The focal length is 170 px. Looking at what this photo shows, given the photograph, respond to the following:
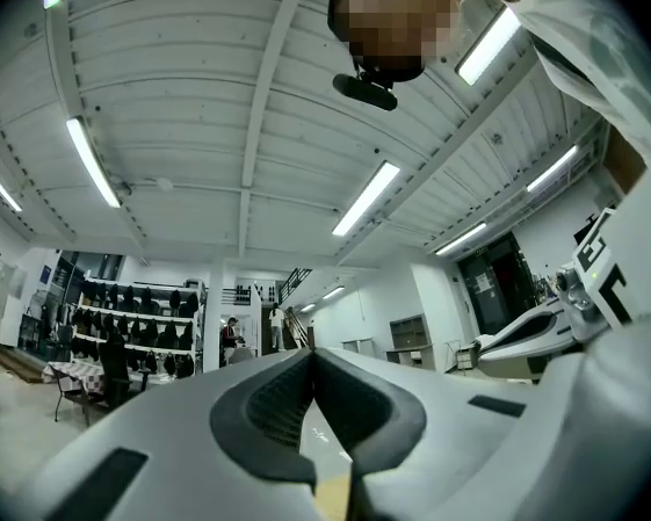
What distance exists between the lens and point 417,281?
3581 millimetres

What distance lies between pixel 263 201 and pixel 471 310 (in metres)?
6.04

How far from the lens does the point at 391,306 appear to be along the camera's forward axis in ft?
13.10

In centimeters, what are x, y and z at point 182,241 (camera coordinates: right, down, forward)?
(-265.0, -35.9, 268.9)

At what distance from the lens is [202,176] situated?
67.46 inches

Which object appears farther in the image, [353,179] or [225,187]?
[353,179]

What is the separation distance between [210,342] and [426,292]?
4.25 m

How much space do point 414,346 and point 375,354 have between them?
4.064ft

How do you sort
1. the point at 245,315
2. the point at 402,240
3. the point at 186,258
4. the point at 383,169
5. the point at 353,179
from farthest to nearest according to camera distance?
the point at 245,315, the point at 402,240, the point at 186,258, the point at 353,179, the point at 383,169

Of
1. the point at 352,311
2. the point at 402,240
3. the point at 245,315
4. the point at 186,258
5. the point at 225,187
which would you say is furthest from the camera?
the point at 245,315

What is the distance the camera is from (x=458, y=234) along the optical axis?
3.43m

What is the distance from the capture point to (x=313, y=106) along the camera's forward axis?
4.316 ft

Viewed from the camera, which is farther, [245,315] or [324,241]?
[245,315]

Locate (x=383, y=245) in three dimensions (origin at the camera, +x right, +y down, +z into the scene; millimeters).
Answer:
(1303, -339, 3871)

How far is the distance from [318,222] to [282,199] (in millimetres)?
795

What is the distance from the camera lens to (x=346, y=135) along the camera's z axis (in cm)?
162.8

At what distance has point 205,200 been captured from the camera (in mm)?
2039

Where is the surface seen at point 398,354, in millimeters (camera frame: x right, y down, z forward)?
(1637, 2064, 3490)

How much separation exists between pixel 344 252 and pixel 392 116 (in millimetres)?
2648

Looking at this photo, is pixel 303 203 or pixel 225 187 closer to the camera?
pixel 225 187

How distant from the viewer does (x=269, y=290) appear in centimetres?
734.4

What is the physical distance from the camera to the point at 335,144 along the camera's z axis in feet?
5.62

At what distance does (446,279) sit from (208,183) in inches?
217.35
